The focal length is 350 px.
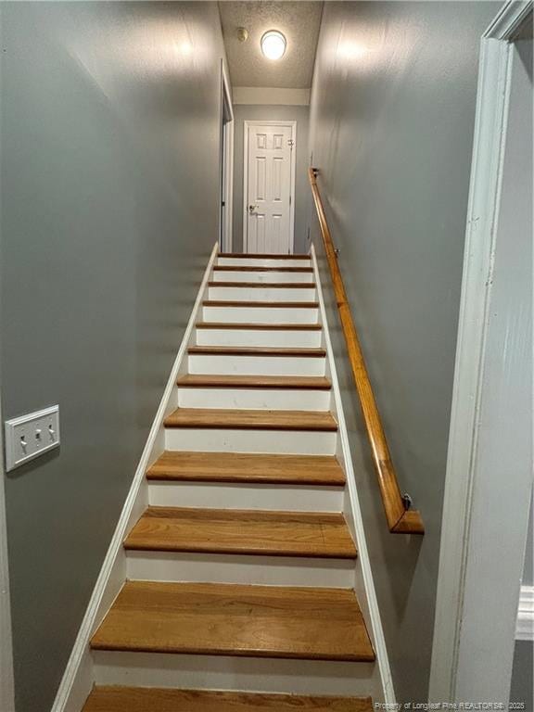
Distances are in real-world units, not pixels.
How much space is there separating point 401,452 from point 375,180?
3.39 feet

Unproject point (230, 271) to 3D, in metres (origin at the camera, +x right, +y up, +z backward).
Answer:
(-0.35, 0.80, -3.27)

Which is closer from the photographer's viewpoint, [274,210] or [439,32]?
[439,32]

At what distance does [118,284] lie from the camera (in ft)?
4.28

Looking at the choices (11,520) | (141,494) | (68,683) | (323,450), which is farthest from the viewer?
(323,450)

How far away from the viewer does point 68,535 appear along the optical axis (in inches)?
40.1

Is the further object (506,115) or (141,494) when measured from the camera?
(141,494)

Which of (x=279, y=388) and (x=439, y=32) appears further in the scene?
(x=279, y=388)

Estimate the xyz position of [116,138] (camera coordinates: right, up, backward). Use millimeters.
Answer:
(-540, 780, -1242)

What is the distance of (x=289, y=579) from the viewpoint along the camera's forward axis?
137 centimetres

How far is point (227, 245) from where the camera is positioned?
4.73 meters

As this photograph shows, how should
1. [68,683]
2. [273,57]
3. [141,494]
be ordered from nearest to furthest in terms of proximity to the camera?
[68,683]
[141,494]
[273,57]

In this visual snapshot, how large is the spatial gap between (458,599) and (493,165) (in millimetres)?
840

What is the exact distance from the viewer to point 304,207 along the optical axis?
484 centimetres

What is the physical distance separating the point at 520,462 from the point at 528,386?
15 cm

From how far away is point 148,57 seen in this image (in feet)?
5.03

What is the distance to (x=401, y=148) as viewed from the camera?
3.48ft

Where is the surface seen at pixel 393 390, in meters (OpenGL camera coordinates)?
(0.40, -0.11, -1.10)

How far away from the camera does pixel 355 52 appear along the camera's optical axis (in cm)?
178

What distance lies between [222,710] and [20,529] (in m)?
0.88

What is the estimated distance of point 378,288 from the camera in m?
1.30

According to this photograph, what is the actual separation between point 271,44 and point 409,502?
4.43 meters

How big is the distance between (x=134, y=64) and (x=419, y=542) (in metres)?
1.94
